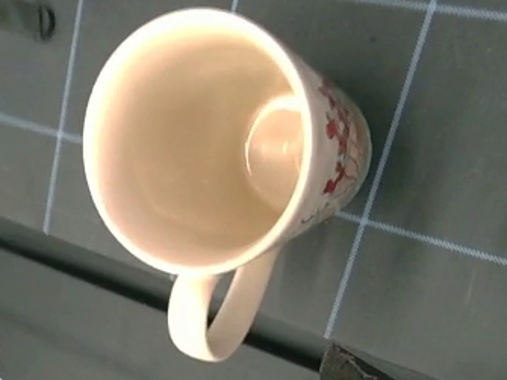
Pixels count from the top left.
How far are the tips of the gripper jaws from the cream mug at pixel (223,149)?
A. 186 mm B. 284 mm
A

